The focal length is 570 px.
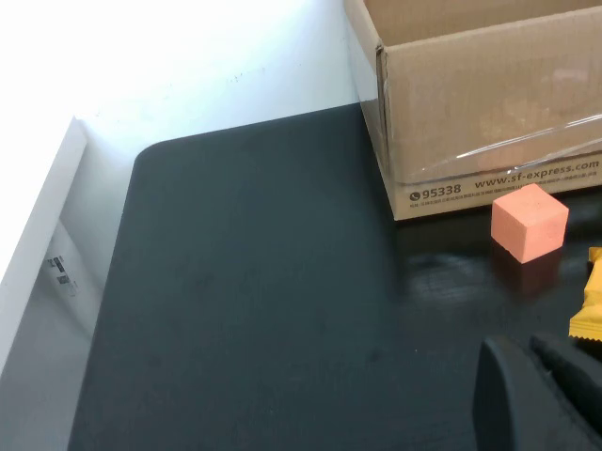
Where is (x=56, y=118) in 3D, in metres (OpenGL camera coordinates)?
(-0.267, 0.127, -0.636)

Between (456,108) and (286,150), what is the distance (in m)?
0.23

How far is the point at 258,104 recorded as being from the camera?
0.64 m

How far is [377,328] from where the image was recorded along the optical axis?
39.4 centimetres

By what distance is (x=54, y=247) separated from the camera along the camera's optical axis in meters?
0.63

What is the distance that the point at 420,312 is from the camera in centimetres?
39.8

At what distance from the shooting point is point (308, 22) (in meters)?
0.58

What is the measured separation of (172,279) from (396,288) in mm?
183

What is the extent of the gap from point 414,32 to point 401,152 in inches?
8.76

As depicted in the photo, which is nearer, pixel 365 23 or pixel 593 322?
pixel 593 322

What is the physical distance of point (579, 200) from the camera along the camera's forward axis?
0.46 metres

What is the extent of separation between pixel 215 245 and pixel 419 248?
0.17m

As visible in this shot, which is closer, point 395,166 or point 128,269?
point 395,166

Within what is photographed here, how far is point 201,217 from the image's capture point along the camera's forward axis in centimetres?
52.7

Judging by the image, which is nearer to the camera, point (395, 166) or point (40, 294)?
point (395, 166)

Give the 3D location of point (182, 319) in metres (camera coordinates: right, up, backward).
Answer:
(-0.088, -0.066, -0.433)

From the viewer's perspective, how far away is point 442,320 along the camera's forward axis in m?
0.39
